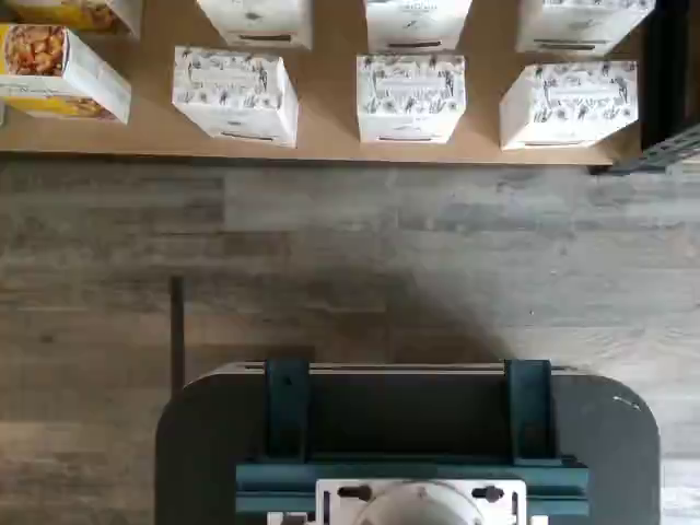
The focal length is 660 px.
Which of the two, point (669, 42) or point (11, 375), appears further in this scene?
point (11, 375)

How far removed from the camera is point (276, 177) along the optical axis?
0.986 m

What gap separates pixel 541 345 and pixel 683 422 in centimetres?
24.2

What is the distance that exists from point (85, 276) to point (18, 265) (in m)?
0.102

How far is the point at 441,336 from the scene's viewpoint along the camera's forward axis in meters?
0.993

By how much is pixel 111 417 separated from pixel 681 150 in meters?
0.892

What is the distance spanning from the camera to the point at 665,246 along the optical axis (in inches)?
38.90

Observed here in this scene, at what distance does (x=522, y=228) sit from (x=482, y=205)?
0.224 ft

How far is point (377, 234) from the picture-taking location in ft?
3.241

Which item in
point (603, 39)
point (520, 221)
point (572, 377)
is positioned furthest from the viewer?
point (520, 221)

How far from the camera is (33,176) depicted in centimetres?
98.7

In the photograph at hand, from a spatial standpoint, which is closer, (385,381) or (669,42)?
(385,381)

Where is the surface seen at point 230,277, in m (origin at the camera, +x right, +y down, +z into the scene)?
(-0.195, 0.004, 0.992)

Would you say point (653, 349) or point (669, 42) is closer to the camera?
point (669, 42)

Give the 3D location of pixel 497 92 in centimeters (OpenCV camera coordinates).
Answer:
(19.3, -25.5, 92.8)

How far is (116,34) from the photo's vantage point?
0.944 m

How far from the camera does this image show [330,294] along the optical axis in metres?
0.992

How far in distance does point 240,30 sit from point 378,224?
1.082 ft

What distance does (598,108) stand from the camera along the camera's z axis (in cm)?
79.0

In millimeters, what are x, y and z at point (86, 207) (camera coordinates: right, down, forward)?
(-406, -100, 989)

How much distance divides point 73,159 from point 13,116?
104 mm

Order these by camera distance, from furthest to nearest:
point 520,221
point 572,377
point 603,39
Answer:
point 520,221, point 603,39, point 572,377

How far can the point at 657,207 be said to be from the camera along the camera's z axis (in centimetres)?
98.6
